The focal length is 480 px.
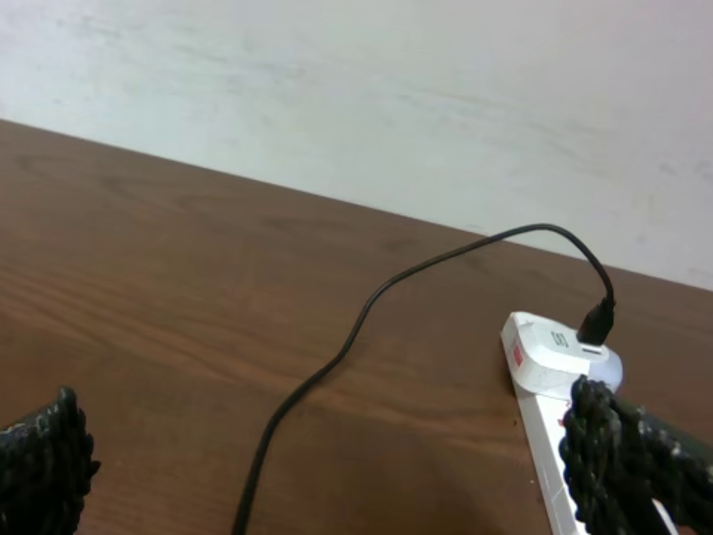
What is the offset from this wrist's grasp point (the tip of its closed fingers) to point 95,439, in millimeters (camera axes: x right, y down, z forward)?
(-141, 64, 168)

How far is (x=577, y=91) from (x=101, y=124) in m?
0.578

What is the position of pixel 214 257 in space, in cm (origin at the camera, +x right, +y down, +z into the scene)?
(-13.5, -0.9, 44.9)

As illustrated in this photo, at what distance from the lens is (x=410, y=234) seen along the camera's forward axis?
575mm

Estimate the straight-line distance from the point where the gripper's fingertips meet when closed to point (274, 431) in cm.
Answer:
21.5

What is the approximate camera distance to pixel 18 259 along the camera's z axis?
38.7cm

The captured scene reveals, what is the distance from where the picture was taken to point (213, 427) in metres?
0.288

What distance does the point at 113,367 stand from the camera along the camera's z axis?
310 millimetres

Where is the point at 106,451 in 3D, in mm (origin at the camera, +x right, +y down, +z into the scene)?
(-140, 103, 258)

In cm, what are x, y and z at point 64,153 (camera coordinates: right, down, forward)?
(-37.8, -14.7, 59.1)

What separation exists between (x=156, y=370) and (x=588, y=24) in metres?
0.529

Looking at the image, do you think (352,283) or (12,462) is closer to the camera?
(12,462)

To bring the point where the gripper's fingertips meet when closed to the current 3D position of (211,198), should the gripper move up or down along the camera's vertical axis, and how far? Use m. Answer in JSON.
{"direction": "up", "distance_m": 0.116}

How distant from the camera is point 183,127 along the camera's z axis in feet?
1.963

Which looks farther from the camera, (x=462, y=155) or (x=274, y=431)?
(x=462, y=155)

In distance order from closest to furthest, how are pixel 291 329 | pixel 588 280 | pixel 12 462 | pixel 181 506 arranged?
pixel 12 462 < pixel 181 506 < pixel 291 329 < pixel 588 280

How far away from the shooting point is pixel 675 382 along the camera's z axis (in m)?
0.423

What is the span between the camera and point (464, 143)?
1.904ft

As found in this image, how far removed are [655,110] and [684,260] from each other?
0.197 meters

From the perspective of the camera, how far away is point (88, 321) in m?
0.342

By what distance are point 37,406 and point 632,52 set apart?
61.7cm

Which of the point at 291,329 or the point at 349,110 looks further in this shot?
the point at 349,110

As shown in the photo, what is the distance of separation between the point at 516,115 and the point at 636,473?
54.3 cm

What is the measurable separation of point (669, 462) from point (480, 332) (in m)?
0.365

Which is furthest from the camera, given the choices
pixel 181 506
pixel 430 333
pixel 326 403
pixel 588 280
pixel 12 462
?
pixel 588 280

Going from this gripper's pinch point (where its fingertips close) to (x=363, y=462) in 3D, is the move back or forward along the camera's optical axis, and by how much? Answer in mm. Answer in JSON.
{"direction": "forward", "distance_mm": 195}

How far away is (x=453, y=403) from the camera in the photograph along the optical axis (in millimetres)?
347
